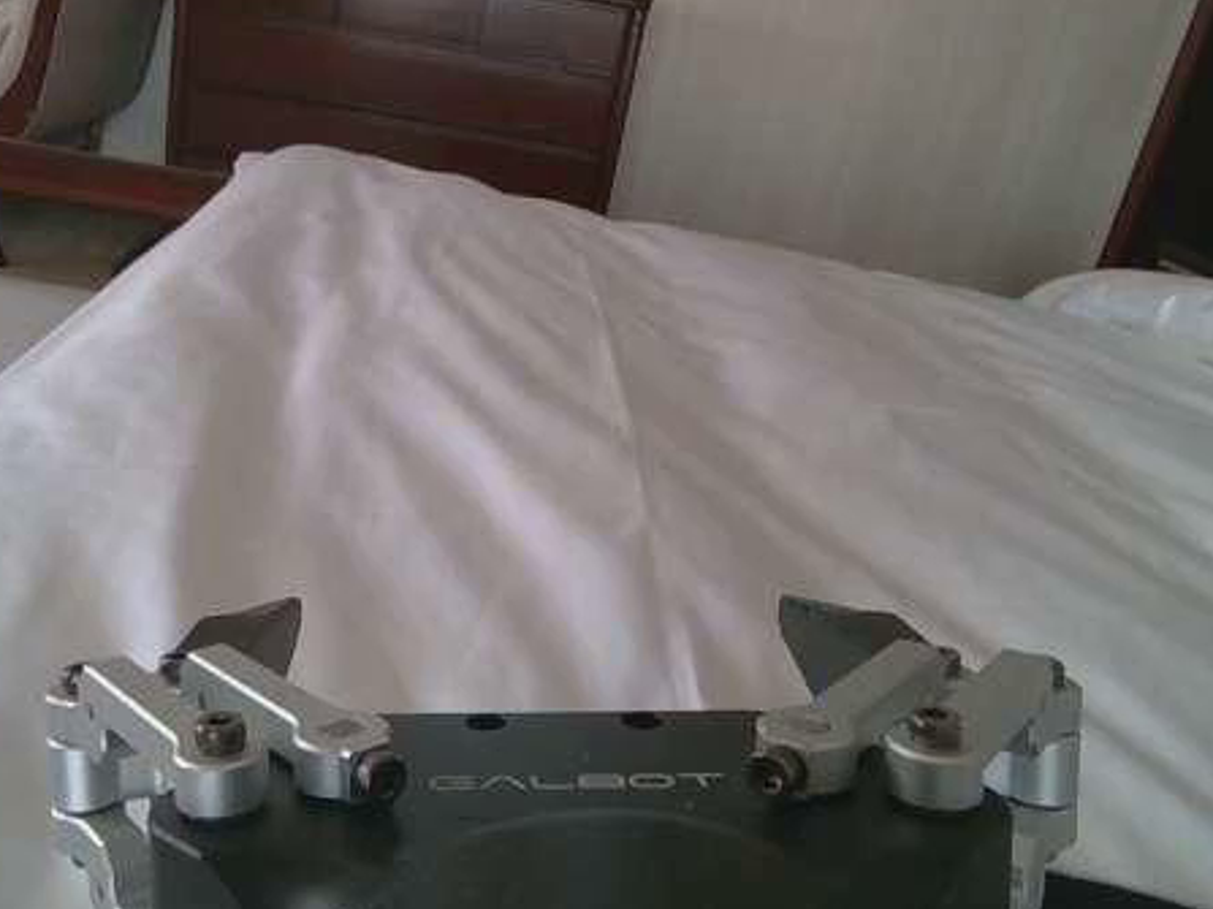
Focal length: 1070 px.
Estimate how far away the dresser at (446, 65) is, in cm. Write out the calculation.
True span: about 114.9 cm
Endpoints: (176, 37), (632, 85)
Span in the image = sqrt((632 - 176)^2 + (85 - 37)^2) = 459 px
Distance from the camera = focal length * true span / span in the image = 1070 * 114.9 / 459 = 267.8 cm
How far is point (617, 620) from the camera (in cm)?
46.0
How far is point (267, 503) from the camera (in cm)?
51.6
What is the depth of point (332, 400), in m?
0.64
